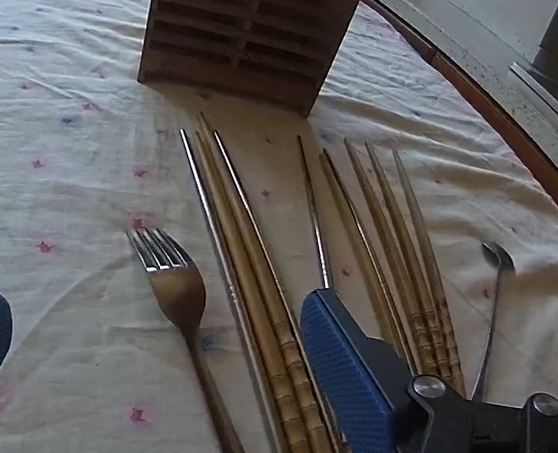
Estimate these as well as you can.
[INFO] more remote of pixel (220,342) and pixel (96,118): pixel (96,118)
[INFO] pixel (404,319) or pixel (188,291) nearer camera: pixel (188,291)
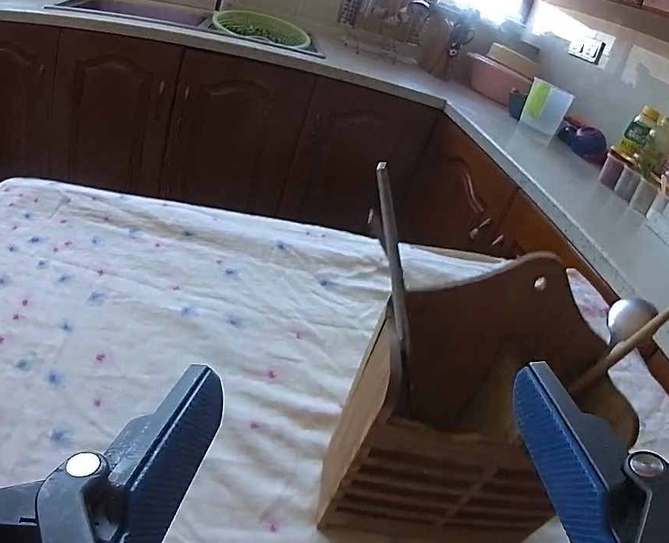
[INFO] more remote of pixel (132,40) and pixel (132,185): pixel (132,185)
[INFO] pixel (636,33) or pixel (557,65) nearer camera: pixel (636,33)
